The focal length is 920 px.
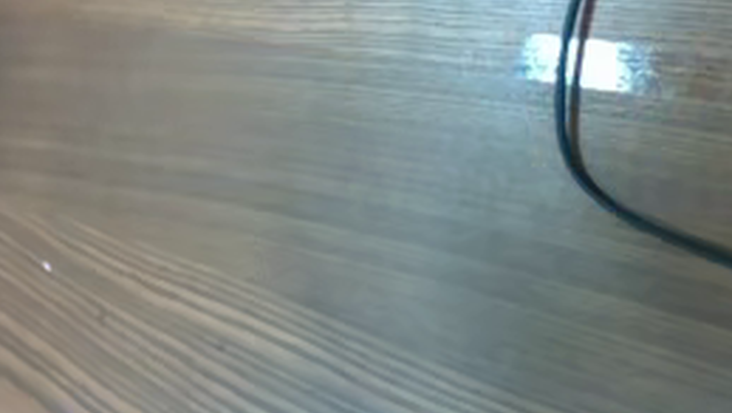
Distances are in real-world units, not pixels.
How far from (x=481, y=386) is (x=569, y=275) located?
0.059 m

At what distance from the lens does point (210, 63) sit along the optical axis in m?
0.497

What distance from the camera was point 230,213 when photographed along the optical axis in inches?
18.77

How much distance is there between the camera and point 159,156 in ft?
1.715

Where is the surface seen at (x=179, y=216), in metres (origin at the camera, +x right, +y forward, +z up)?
(-0.095, 0.506, -0.005)

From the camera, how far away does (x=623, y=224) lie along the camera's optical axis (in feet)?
1.056

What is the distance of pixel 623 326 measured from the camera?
319 mm

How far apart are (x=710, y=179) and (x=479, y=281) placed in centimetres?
10.5

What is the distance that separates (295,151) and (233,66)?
6.8 centimetres

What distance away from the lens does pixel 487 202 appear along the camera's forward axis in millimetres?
365

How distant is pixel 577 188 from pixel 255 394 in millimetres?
200

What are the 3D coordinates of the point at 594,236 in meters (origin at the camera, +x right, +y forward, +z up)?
(0.085, 0.330, -0.011)

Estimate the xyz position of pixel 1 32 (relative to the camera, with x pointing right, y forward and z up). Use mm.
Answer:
(-241, 660, 118)

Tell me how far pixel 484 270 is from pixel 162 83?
0.244 meters

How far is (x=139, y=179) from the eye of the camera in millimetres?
534

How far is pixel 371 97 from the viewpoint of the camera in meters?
0.414

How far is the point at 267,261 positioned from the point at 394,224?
3.27 inches

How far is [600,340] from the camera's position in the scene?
0.326 m
